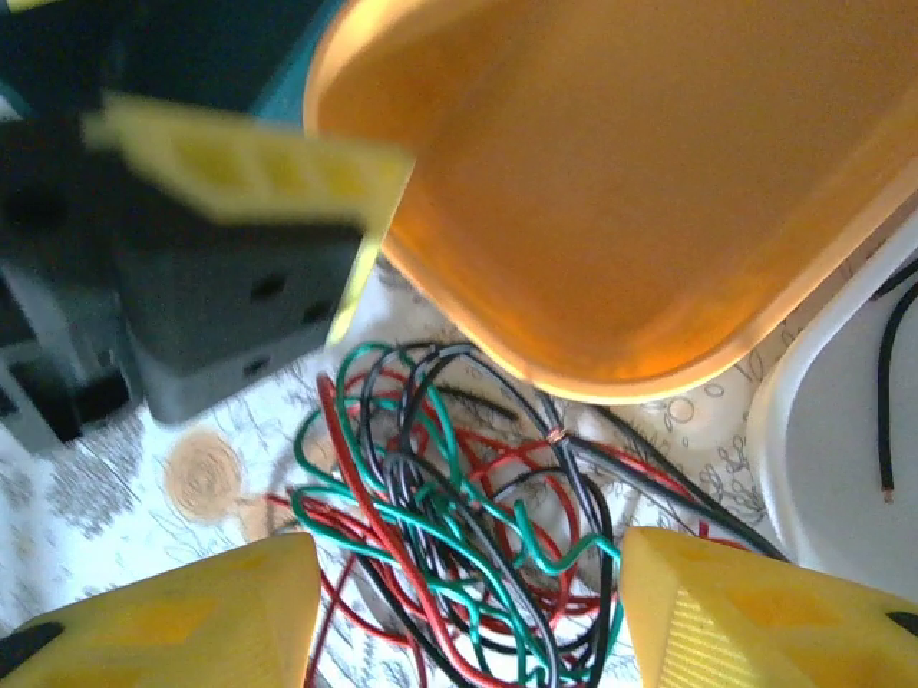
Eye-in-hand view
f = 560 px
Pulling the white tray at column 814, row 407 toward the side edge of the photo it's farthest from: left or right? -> left
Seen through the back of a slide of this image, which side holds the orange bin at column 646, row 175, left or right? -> left
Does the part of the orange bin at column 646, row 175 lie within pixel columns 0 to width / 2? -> no
